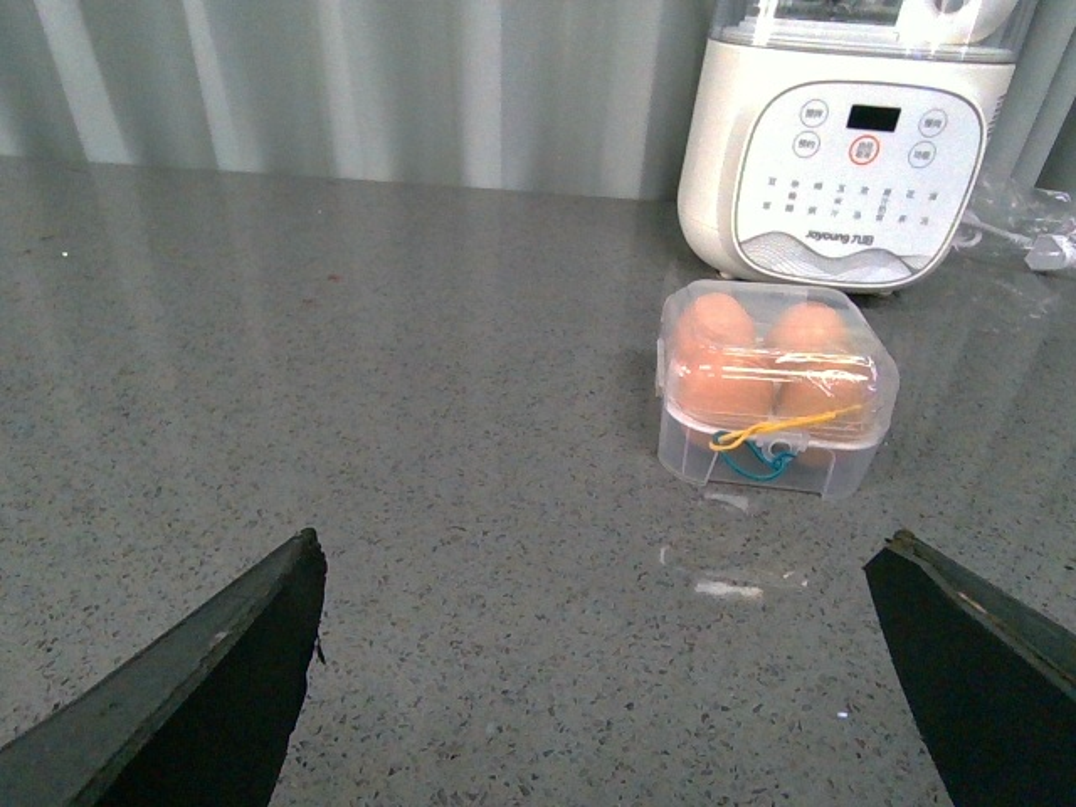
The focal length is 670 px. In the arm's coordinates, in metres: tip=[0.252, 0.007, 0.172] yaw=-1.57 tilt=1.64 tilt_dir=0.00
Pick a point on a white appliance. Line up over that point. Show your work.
White appliance: at (849, 152)
Going straight down, the gripper lands: below the picture
Offset right in the picture: about 0.200 m
Offset up in the picture: about 0.388 m
Picture right, in the arm's axes = (cos(yaw), sin(yaw)) = (cos(-1.57), sin(-1.57)) = (0.001, -1.000)
Picture up, in the arm's axes = (-sin(yaw), cos(yaw)) = (1.000, 0.001)
Move = offset right * picture right + offset up * picture up = 0.200 * (0.001, -1.000) + 0.388 * (1.000, 0.001) = (0.388, -0.200) m
New position = tip + move = (0.252, 0.007) + (0.388, -0.200) = (0.640, -0.193) m
Length of the move = sqrt(0.388^2 + (-0.200)^2) = 0.437 m
Lined up to begin with (within 0.02 m)? 0.437 >= 0.02, so no
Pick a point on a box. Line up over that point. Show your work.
Box: at (774, 392)
Going straight down, the gripper lands: below the picture
Offset right in the picture: about 0.096 m
Offset up in the picture: about 0.181 m
Picture right, in the arm's axes = (cos(yaw), sin(yaw)) = (cos(-1.57), sin(-1.57)) = (0.001, -1.000)
Picture up, in the arm's axes = (-sin(yaw), cos(yaw)) = (1.000, 0.001)
Move = offset right * picture right + offset up * picture up = 0.096 * (0.001, -1.000) + 0.181 * (1.000, 0.001) = (0.181, -0.096) m
New position = tip + move = (0.252, 0.007) + (0.181, -0.096) = (0.433, -0.089) m
Length of the move = sqrt(0.181^2 + (-0.096)^2) = 0.205 m
Lined up to begin with (within 0.02 m)? 0.205 >= 0.02, so no
